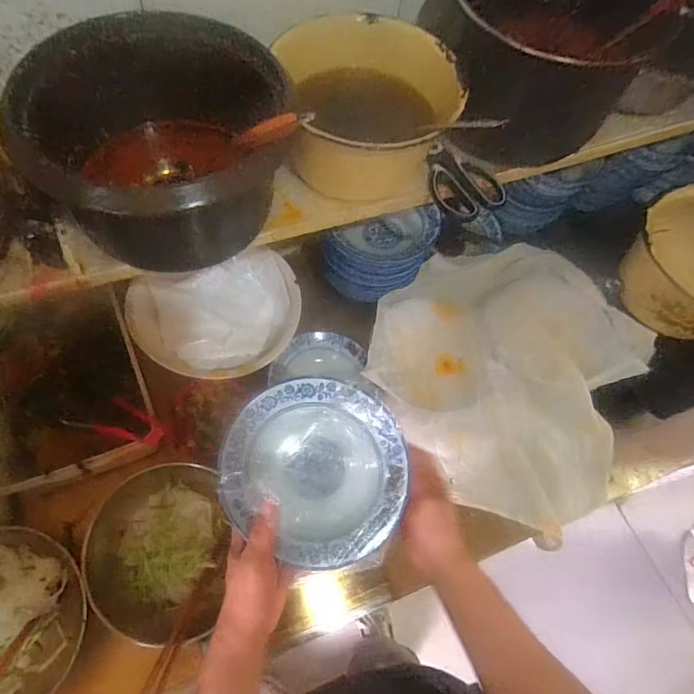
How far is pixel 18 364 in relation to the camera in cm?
64.4

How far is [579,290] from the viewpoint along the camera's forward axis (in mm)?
779

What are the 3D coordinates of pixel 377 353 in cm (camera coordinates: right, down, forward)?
(4.2, 1.7, 70.2)

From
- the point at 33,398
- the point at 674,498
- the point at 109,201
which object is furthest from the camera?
the point at 674,498

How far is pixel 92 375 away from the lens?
2.192 ft

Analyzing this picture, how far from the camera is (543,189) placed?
807 millimetres

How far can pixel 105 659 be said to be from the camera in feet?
1.84

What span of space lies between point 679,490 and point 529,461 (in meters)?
1.12

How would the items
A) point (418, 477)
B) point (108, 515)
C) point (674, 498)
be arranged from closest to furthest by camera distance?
point (418, 477), point (108, 515), point (674, 498)

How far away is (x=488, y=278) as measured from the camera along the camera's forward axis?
2.585 ft

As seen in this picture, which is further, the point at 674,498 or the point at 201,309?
the point at 674,498

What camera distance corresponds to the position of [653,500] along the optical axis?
1457 mm

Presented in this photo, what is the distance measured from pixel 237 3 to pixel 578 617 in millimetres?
1726

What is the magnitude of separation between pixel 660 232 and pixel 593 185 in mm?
168

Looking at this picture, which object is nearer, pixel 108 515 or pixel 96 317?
pixel 108 515

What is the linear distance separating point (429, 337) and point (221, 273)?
355 mm

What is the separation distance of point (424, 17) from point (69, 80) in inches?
16.78

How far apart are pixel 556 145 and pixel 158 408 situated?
0.63 meters

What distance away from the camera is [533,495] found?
2.233 ft

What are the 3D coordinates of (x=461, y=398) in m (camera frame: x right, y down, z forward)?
(0.165, 0.083, 0.686)

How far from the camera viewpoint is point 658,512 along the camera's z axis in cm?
144.9

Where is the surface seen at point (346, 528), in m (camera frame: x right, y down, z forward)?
(-0.002, 0.170, 0.401)
